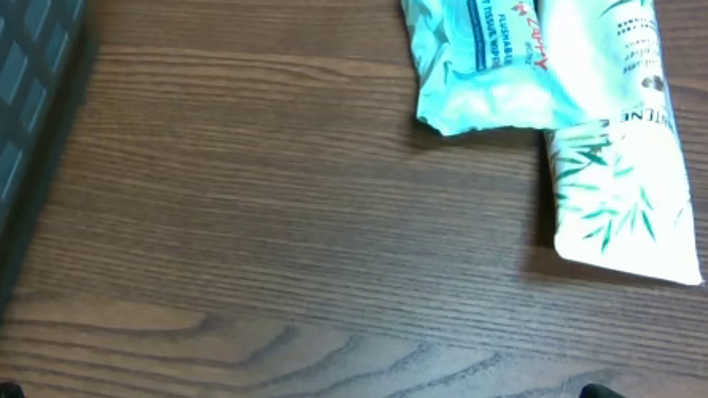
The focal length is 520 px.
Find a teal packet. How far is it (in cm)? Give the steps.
Position in the image: (489, 85)
Edge pixels: (413, 51), (541, 33)
Apparent size = sqrt((541 - 413)^2 + (51 - 33)^2) = 129 px
Real size: about 6.5 cm
Depth = focal length * real size / apparent size = 520 * 6.5 / 129 = 26.2 cm
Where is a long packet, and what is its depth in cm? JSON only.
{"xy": [624, 202], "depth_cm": 22.4}
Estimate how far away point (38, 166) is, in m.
0.266
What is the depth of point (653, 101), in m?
0.232
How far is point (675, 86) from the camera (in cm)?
27.6
